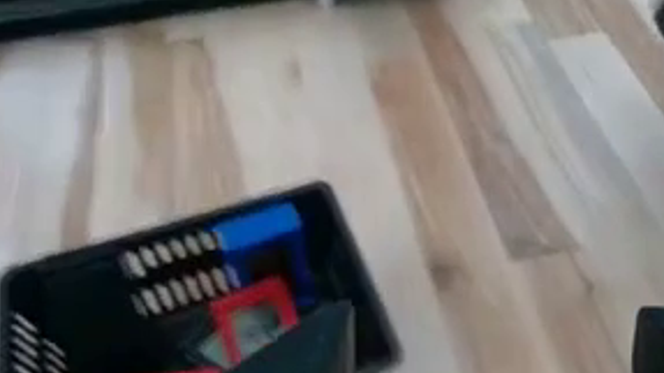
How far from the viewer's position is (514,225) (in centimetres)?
40.7

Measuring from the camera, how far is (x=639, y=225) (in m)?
0.397

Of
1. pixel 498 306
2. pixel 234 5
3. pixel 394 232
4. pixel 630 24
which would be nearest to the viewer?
pixel 498 306

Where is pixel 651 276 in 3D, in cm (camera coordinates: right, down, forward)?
(16.6, 4.7, 37.2)

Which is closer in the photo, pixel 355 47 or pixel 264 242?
pixel 264 242

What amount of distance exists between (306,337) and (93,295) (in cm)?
27.9

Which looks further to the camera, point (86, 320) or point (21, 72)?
point (21, 72)

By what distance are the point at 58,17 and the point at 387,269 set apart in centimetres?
33.6

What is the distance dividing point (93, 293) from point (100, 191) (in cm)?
12.5

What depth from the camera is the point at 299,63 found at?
1.748 ft

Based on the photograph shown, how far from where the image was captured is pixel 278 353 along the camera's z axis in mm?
88

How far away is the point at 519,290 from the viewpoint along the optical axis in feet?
1.235

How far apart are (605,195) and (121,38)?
0.364m

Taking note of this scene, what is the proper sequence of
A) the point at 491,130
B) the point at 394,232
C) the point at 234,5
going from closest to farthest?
the point at 394,232
the point at 491,130
the point at 234,5

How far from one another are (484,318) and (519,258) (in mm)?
43

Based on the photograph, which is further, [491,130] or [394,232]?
[491,130]

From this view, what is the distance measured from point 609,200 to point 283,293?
0.194 m

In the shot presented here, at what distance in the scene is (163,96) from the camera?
52.2 centimetres

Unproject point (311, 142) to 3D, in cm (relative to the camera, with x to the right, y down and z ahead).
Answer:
(-1.1, -2.7, 47.4)

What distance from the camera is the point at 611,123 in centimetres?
45.7

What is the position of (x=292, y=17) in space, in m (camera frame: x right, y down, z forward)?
(-0.027, -0.126, 0.573)

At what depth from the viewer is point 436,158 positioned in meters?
0.452

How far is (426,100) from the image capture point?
0.491 metres
